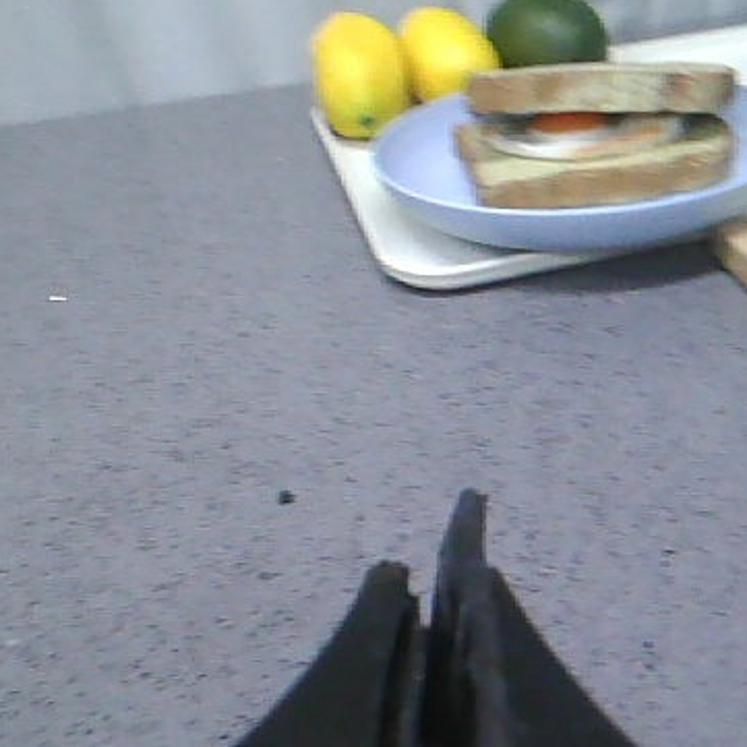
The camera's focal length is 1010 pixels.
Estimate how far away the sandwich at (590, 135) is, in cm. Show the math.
Actual span ~ 15.1 cm
Edges: (456, 135), (733, 135)
Span in pixels = 733 - 456 = 277 px
Distance = focal length * actual span / span in pixels = 1010 * 15.1 / 277 = 55.1 cm
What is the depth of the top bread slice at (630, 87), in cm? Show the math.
Actual span ~ 13.3 cm
Edges: (468, 87), (733, 87)
Span in pixels = 733 - 468 = 265 px
Distance = focal length * actual span / span in pixels = 1010 * 13.3 / 265 = 50.7 cm
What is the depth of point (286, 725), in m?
0.082
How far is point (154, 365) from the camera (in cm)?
46.1
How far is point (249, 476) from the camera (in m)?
0.391
